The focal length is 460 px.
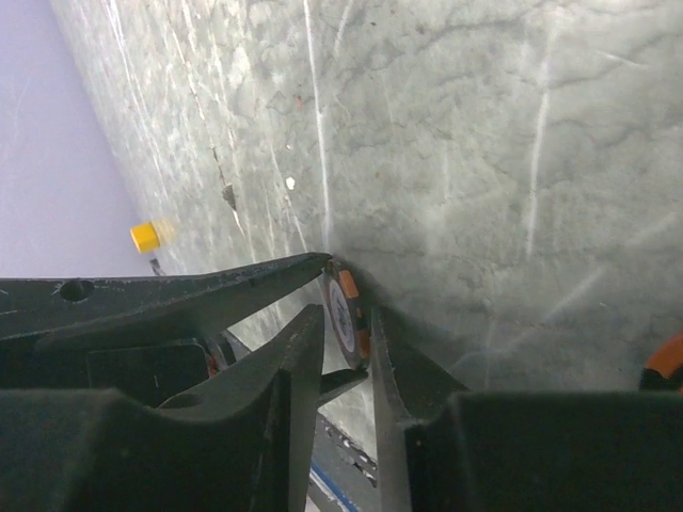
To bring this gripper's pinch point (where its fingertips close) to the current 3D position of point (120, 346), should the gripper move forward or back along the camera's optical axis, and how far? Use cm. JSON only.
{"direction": "forward", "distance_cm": 1.9}

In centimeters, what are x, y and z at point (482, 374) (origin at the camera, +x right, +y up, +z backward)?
(3.6, -3.1, -11.7)

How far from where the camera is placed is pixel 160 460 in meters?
0.038

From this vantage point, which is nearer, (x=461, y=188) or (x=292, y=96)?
(x=461, y=188)

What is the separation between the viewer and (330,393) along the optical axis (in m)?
0.151

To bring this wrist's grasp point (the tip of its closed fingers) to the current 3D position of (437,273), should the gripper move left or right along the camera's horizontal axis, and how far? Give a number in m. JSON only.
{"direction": "right", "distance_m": 0.023}

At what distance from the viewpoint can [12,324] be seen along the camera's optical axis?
0.139 meters

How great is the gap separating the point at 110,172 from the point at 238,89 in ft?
1.975

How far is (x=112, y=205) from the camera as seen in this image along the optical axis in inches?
27.96

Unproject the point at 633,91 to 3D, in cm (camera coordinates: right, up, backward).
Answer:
(4.1, 2.3, -6.2)

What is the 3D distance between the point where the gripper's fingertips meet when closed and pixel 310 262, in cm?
2.3

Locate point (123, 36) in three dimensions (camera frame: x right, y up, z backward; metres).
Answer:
(-0.150, 0.151, -0.324)

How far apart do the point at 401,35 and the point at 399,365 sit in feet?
0.224

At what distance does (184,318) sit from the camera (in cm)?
16.2

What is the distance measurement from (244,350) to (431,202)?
0.302 meters

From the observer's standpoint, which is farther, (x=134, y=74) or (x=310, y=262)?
(x=134, y=74)

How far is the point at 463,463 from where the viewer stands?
1.18 inches

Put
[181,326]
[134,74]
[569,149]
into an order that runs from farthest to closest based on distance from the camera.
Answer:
[134,74] → [181,326] → [569,149]

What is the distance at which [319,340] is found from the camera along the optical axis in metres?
0.118

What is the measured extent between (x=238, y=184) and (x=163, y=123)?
12.4cm

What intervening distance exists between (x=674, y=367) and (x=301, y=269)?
0.371 ft

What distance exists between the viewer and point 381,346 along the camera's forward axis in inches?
4.07

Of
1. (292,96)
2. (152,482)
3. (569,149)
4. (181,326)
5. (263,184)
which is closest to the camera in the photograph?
(152,482)

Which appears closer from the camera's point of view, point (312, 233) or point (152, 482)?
point (152, 482)

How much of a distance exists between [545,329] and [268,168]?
0.130 m

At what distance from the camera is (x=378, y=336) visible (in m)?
0.112

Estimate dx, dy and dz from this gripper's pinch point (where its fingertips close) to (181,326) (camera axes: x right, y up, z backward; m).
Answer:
(-0.060, -0.008, -0.022)
